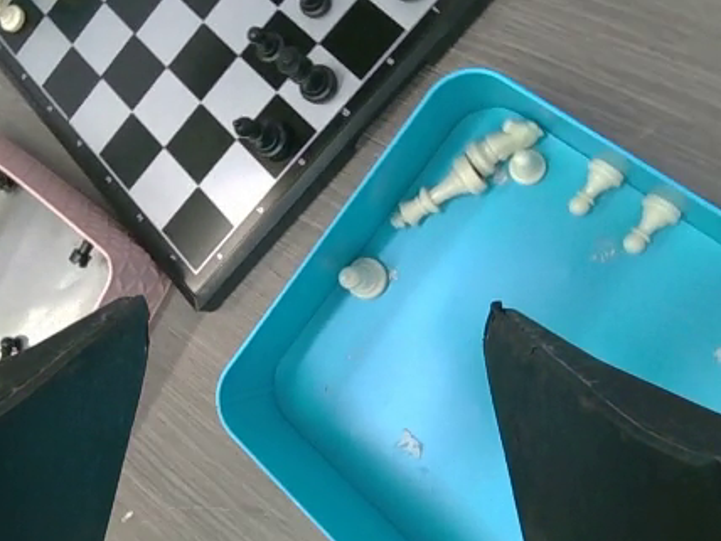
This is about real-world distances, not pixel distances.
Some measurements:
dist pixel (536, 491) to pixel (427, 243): 0.20 m
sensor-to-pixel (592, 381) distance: 0.10 m
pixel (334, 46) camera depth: 0.32 m
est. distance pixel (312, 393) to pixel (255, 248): 0.08 m
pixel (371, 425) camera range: 0.31 m
